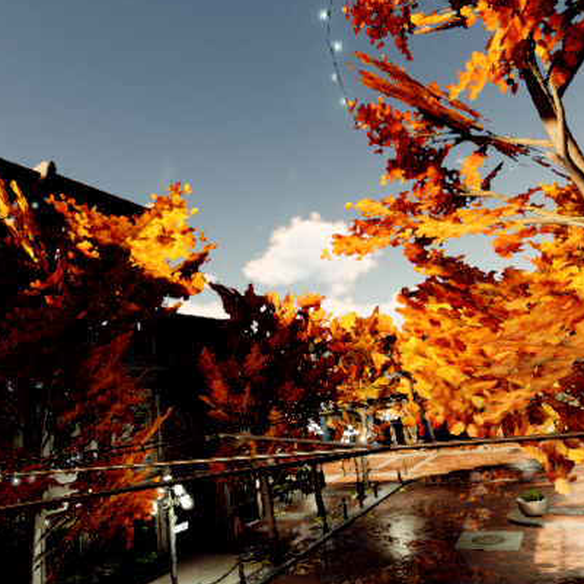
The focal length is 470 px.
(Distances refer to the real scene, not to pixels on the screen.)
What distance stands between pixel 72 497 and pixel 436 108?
8.06 metres

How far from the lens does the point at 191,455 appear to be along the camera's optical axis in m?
20.3

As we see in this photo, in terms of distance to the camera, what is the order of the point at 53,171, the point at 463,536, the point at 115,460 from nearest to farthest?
1. the point at 115,460
2. the point at 53,171
3. the point at 463,536

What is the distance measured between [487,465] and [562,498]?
409 inches

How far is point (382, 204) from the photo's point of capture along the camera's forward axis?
26.9ft

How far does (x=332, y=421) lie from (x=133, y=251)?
20.5 metres

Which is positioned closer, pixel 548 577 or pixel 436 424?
pixel 436 424

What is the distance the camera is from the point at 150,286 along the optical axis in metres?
11.0

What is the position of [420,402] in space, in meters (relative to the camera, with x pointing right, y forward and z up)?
(11.13, 41.83, -9.61)

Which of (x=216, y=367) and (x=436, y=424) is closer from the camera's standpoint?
(x=436, y=424)

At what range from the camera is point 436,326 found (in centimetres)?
406

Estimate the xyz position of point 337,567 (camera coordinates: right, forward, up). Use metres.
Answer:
(1.46, 16.01, -9.12)

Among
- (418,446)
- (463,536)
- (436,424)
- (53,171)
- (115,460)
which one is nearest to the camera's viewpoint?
(418,446)

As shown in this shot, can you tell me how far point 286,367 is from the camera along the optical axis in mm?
18953

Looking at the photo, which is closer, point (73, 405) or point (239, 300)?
point (73, 405)

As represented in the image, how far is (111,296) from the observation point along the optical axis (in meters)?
10.3

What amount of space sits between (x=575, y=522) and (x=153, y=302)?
54.2 ft

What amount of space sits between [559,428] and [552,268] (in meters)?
3.79

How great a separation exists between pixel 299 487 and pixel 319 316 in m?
10.7

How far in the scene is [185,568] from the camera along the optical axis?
17.3 metres

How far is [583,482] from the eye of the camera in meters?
23.3

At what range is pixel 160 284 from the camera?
11.0 meters

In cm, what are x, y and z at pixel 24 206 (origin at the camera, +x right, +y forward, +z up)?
(-560, 942, 180)
